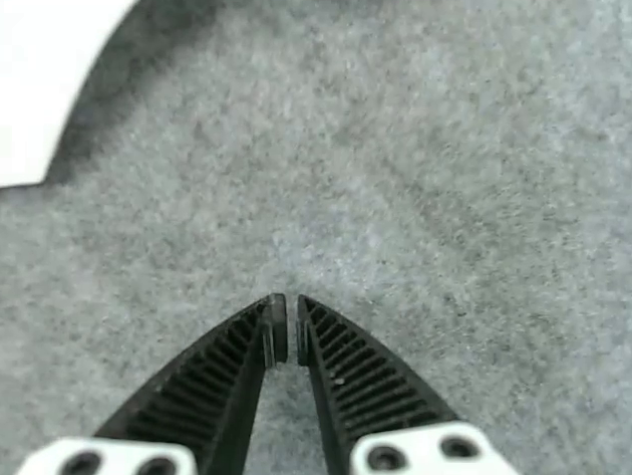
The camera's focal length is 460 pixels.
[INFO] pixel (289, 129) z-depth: 12.8 centimetres
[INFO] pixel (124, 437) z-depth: 7.9 centimetres
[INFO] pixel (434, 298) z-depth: 13.9 centimetres
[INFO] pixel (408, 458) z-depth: 7.2 centimetres
